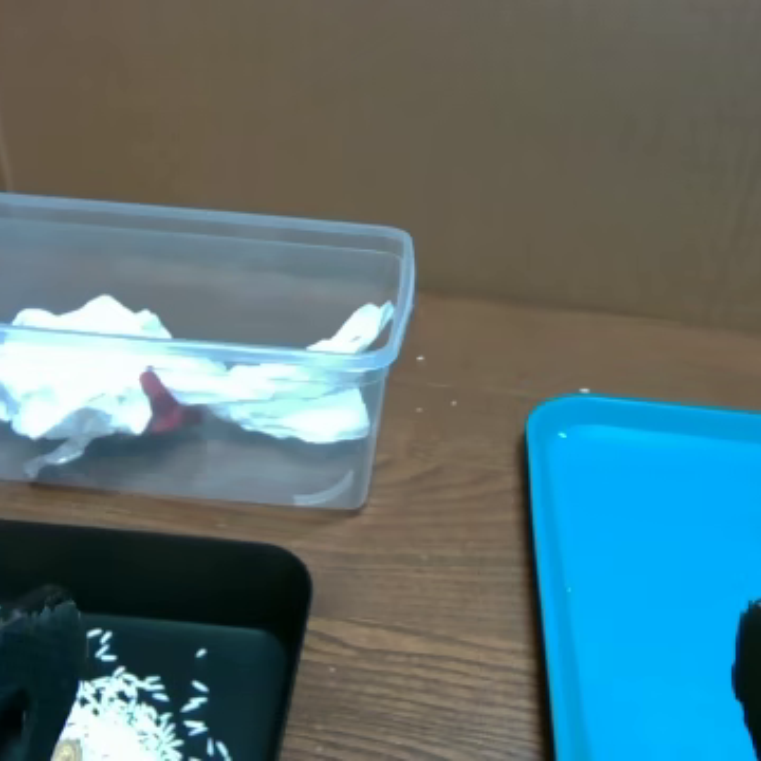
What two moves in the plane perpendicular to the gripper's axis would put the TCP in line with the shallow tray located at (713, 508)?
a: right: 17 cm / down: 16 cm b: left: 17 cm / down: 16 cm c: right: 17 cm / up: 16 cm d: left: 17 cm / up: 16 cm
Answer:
a
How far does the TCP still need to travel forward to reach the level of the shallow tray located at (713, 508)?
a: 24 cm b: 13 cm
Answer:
a
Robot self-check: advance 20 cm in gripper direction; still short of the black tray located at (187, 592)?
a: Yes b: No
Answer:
b
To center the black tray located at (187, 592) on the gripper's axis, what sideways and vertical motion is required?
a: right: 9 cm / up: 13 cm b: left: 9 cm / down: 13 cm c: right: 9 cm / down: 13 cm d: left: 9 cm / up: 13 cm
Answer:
b
